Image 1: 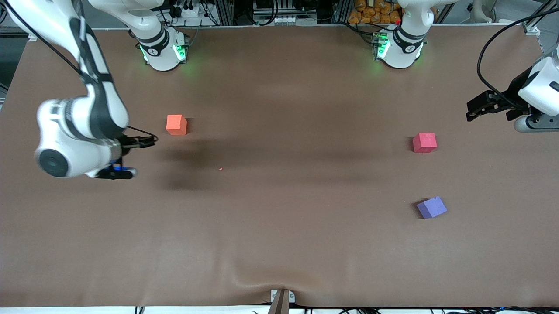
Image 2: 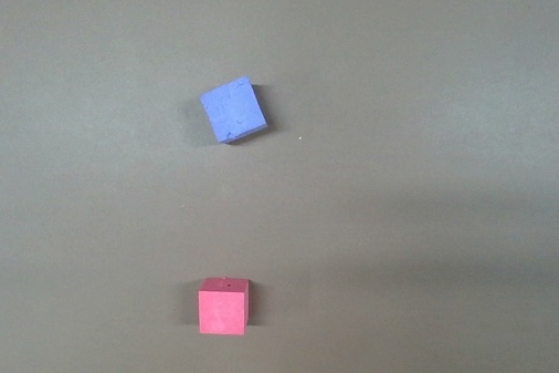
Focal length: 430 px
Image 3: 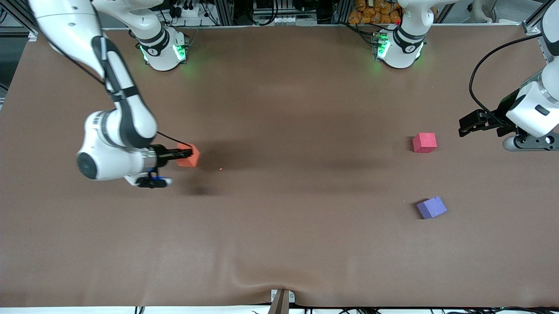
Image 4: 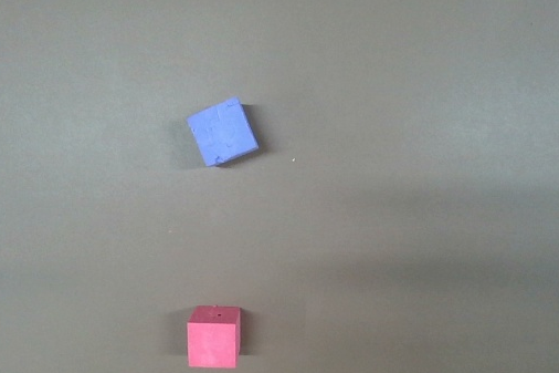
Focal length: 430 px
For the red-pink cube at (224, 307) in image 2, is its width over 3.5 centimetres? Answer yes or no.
yes
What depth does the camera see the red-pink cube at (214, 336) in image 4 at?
The camera is separated from the red-pink cube at (214, 336) in image 4 by 52 centimetres.
